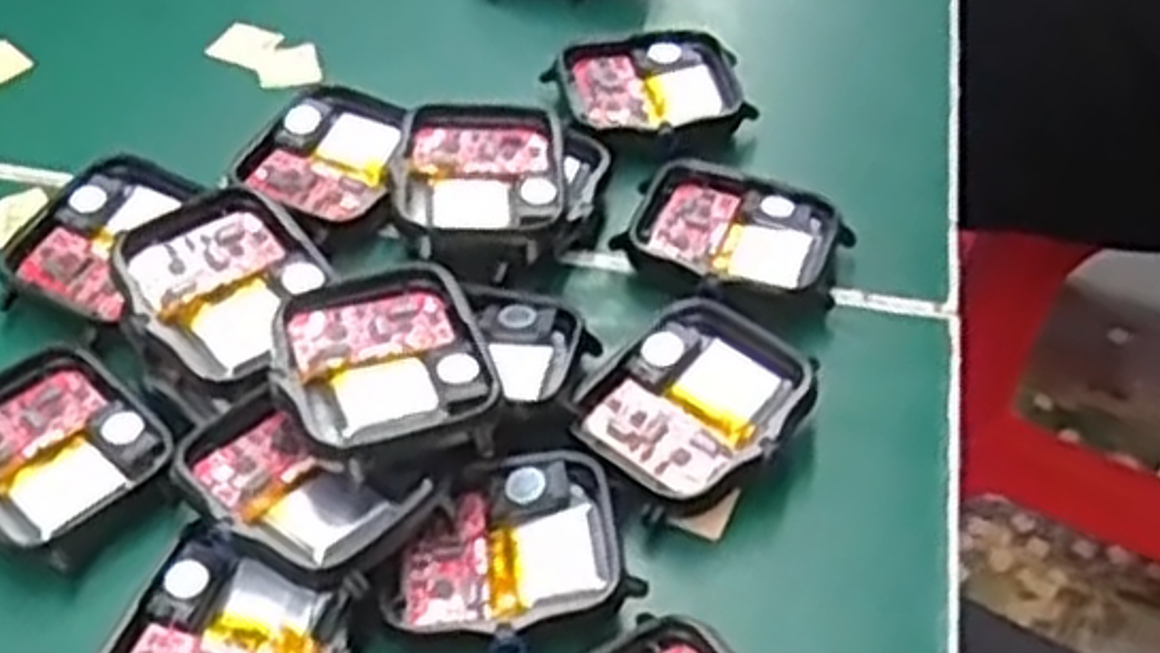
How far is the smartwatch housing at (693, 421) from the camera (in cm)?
27.5
